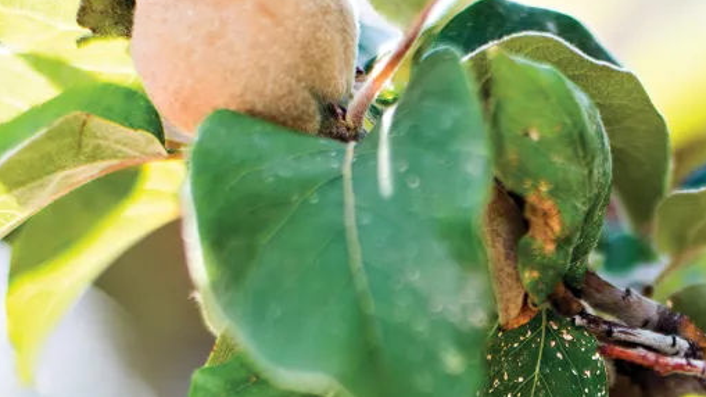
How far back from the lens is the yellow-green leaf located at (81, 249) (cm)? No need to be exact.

That's 36 cm.

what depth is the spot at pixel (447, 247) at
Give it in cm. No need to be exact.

Estimated at 24 cm.

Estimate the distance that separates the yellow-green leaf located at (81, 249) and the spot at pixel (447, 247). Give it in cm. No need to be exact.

My estimate is 15 cm.

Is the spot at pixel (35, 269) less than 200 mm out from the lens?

No

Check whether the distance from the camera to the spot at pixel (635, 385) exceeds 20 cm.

Yes

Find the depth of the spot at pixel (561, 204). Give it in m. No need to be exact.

It's about 0.28 m away.

